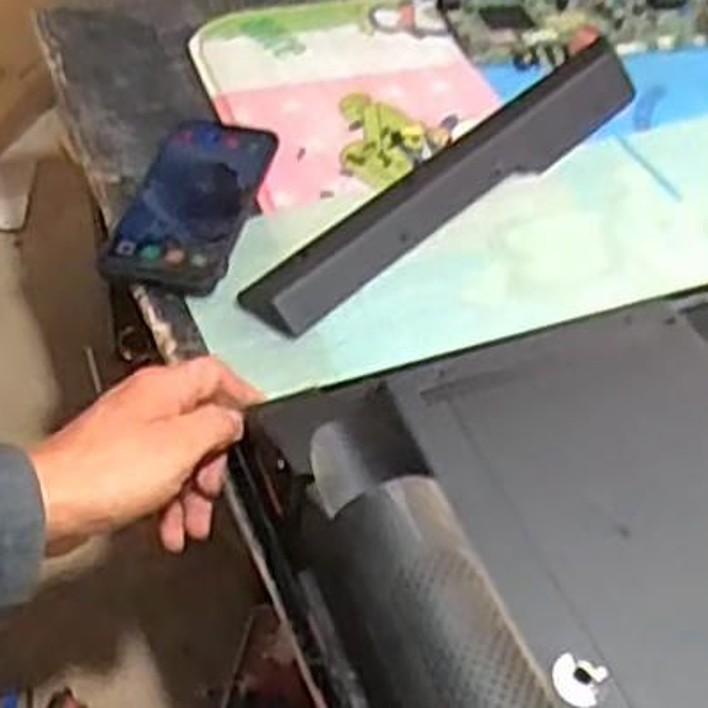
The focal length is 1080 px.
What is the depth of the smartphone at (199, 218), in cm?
72.2
